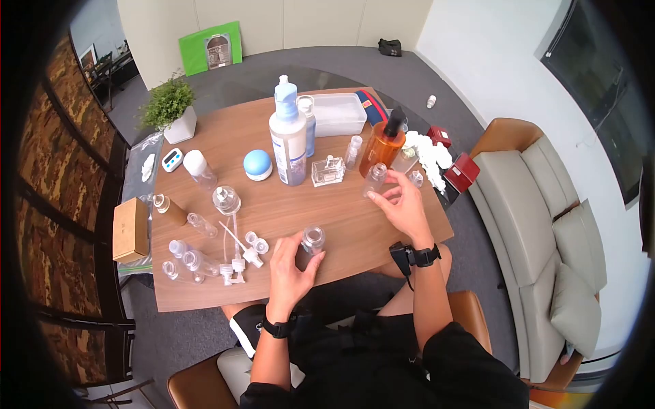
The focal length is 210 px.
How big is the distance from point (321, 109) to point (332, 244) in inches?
12.74

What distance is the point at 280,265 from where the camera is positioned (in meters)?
0.324

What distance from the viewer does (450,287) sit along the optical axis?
1.094m

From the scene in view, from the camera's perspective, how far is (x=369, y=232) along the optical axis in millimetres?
441

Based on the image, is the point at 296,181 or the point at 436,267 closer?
the point at 436,267

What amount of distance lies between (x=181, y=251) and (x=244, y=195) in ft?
0.640

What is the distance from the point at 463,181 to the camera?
519mm

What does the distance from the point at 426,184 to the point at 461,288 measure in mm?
953

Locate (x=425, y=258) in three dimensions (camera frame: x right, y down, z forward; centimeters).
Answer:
(16.8, 10.1, 36.3)

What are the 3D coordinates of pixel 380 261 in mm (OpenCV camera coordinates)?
(94, 121, 426)

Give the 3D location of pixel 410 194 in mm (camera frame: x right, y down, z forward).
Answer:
(140, -20, 380)

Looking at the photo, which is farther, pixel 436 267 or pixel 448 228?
pixel 448 228

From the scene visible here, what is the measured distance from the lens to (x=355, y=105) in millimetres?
526

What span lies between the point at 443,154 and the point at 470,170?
109 mm

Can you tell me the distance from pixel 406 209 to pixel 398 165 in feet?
0.704

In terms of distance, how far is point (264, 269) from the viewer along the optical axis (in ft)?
1.272

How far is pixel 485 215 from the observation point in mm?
1062

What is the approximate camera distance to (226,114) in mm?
562

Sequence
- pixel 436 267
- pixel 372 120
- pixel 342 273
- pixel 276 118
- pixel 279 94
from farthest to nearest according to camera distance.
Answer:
pixel 372 120
pixel 342 273
pixel 436 267
pixel 276 118
pixel 279 94

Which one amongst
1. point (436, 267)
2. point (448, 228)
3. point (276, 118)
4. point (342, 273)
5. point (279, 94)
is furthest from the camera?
point (448, 228)

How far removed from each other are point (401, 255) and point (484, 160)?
0.977m

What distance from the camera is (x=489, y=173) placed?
3.095 feet

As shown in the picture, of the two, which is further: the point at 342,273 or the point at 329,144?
the point at 329,144
